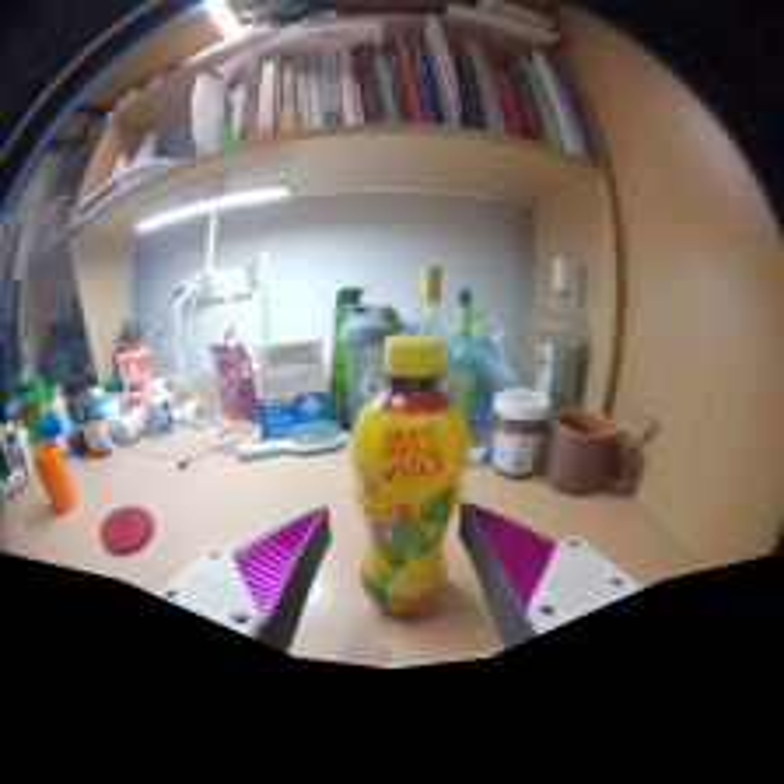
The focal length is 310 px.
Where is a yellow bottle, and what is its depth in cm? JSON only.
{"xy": [411, 442], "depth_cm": 13.8}
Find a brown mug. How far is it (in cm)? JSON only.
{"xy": [582, 460], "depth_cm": 31.7}
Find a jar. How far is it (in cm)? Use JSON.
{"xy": [519, 425], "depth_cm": 37.0}
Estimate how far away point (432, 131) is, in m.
0.269
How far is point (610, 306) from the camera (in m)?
0.347
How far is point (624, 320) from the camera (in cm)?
33.9
